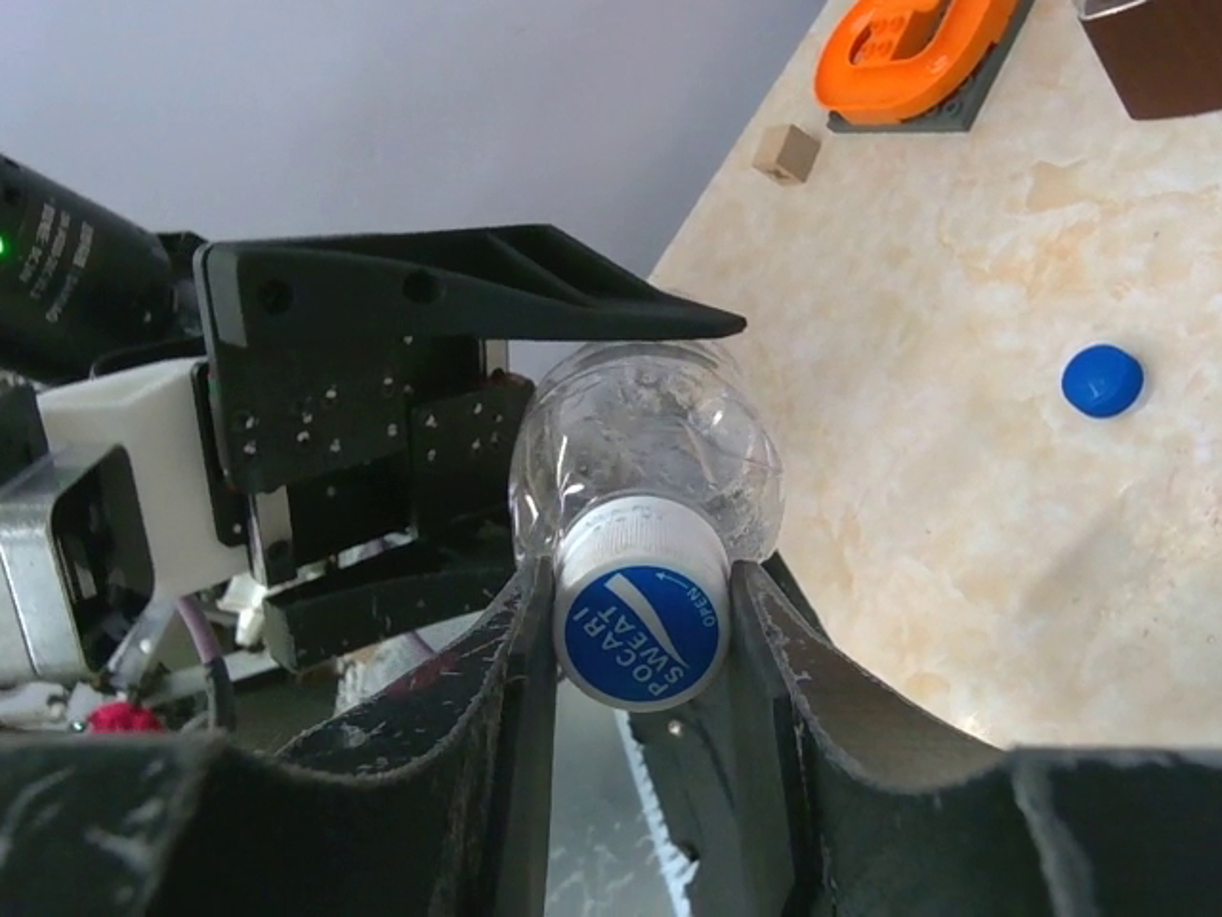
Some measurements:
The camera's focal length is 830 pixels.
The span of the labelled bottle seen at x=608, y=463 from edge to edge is 6 cm.
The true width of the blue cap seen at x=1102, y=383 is 3 cm.
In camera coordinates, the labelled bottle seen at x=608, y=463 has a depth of 16 cm.
